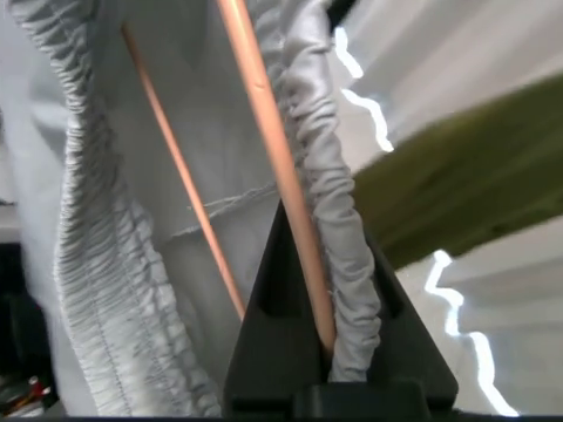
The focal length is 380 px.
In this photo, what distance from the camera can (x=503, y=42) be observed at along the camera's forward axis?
1.08 m

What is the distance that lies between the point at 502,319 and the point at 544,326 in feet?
0.41

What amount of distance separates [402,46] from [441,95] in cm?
23.2

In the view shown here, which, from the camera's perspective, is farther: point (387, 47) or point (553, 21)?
point (387, 47)

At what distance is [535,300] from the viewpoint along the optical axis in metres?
1.16

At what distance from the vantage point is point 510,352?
4.263 feet

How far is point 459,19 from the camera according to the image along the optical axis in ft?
3.85

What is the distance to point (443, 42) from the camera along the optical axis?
124.2cm

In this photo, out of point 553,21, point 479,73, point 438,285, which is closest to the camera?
point 553,21

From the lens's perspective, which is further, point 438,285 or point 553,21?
point 438,285

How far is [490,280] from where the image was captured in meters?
1.27

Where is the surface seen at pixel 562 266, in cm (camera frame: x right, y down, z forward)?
(81.3, 16.1, 107.6)

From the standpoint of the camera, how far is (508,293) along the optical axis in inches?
48.43

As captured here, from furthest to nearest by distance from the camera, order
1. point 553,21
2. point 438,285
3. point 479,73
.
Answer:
point 438,285 → point 479,73 → point 553,21

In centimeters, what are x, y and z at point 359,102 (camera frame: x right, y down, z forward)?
(32.2, -44.6, 155.6)

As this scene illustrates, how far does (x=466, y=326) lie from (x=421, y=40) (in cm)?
104.4

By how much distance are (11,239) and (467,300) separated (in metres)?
1.38

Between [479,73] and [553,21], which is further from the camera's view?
[479,73]

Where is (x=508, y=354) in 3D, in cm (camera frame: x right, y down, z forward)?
(79.8, 50.5, 131.1)

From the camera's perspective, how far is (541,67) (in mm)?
1009

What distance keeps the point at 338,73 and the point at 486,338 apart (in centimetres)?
116.8

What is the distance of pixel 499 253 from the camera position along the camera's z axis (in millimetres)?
1226

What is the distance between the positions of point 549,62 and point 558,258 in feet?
1.80
